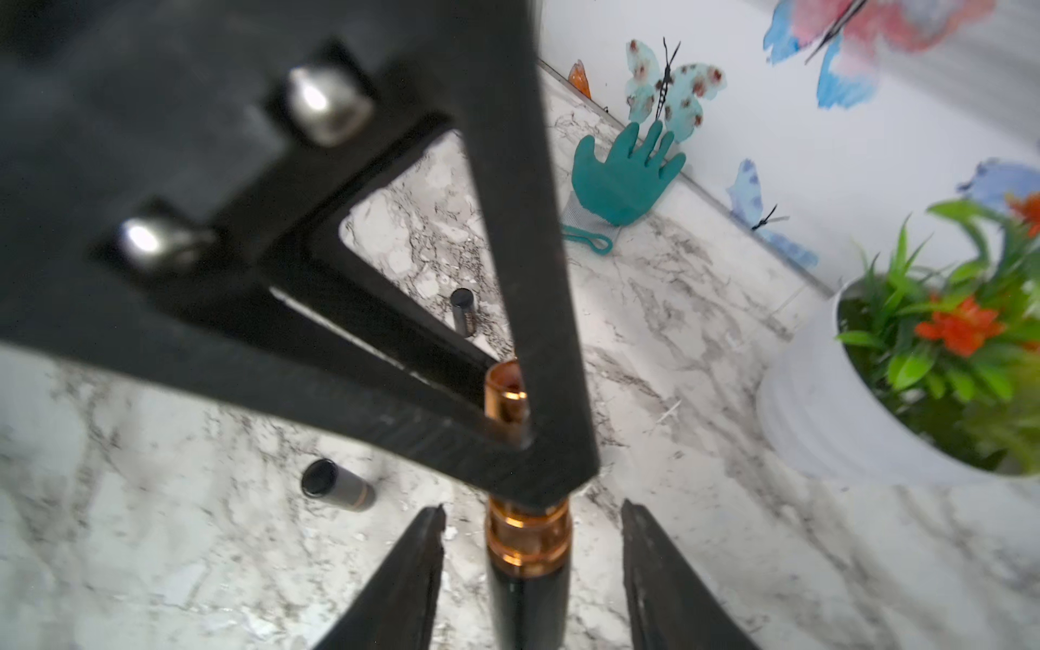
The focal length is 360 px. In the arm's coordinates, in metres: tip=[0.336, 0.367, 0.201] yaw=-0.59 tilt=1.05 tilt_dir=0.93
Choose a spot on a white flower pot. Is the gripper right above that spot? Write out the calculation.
White flower pot: pixel (836, 434)
Where the gripper would land: (501, 561)
Offset right in the picture ≈ 0.211 m
Offset up in the picture ≈ 0.064 m
Picture right, in the arm's axes = (cos(yaw), sin(yaw)) = (cos(-0.59), sin(-0.59)) = (0.831, -0.556)
Picture up, in the arm's axes = (-sin(yaw), cos(yaw)) = (0.556, 0.831)
Move = offset right × picture right + offset up × picture up = 0.211 × (0.831, -0.556) + 0.064 × (0.556, 0.831) = (0.211, -0.064) m
New position = tip + move = (0.336, 0.367) + (0.211, -0.064) = (0.547, 0.303) m
Length of the move = √(0.211² + (-0.064)²) = 0.220 m
Lined up (within 0.02 m)? 0.220 ≥ 0.02, so no
